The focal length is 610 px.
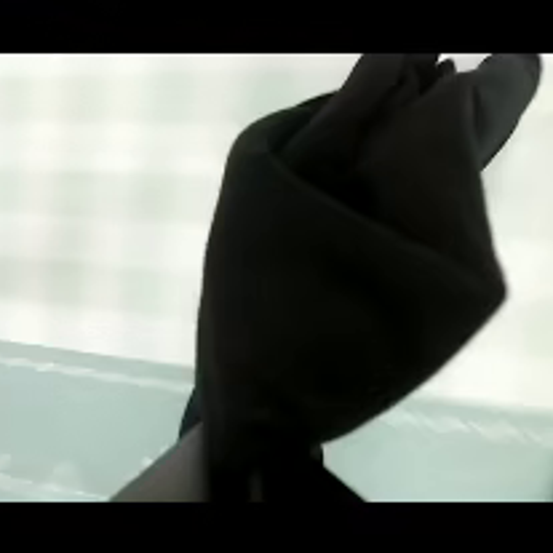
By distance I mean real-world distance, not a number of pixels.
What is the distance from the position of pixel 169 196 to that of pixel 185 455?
1.220 feet

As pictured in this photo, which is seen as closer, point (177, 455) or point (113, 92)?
point (177, 455)

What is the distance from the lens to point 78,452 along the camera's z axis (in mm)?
555

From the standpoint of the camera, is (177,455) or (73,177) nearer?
(177,455)

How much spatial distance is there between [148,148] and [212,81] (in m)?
0.075

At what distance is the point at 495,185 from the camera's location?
0.429m

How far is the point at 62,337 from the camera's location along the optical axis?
547 millimetres

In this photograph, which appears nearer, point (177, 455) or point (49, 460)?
point (177, 455)

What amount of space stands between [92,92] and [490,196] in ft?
1.065

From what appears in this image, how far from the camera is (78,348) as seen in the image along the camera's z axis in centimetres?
54.3

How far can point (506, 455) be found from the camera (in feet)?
1.467

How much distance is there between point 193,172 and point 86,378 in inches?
8.33

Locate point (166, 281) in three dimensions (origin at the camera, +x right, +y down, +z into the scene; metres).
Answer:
(-0.092, 0.004, 0.510)

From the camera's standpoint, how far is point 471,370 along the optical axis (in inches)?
17.66

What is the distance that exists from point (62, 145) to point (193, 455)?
438 millimetres

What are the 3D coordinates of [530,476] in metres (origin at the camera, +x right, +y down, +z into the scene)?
(0.179, 0.142, 0.443)

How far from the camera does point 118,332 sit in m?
0.528

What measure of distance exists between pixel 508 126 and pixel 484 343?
5.75 inches

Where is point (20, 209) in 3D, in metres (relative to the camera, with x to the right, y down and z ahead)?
(-0.234, -0.061, 0.546)

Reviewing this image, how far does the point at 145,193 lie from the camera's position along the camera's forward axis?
0.507m

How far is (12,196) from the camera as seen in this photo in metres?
0.547
